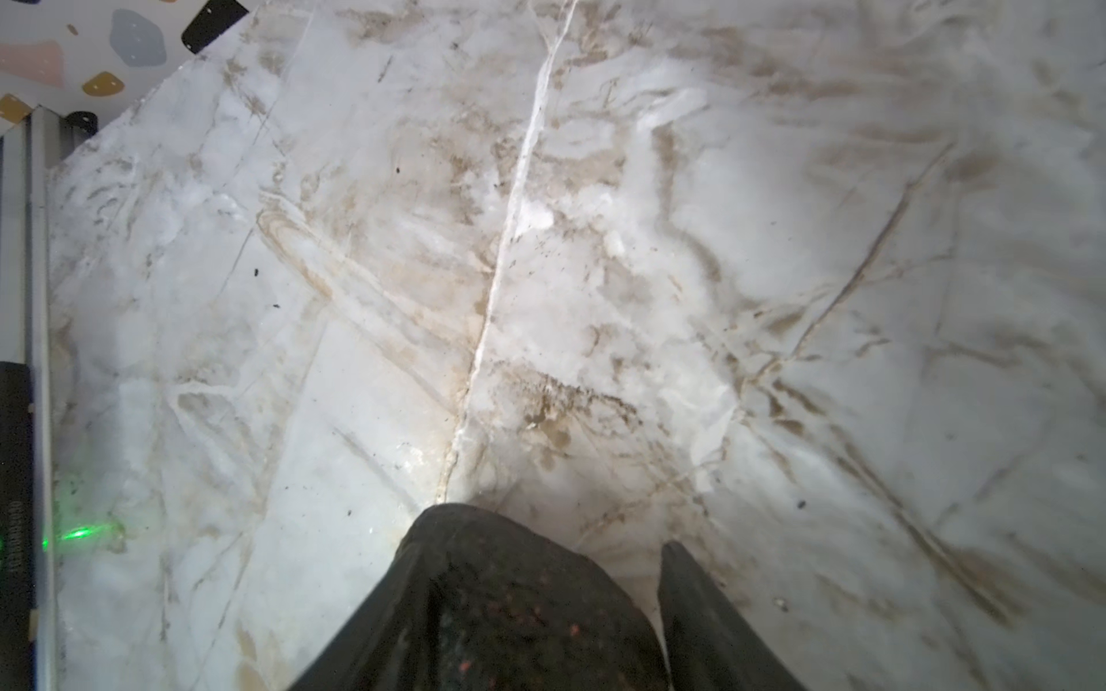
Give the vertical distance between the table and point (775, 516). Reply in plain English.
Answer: Measured up from the table, point (775, 516) is at 0.0 cm.
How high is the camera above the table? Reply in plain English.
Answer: The lens's height over the table is 14.3 cm.
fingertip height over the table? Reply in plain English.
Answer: The fingertips are 4.2 cm off the table.
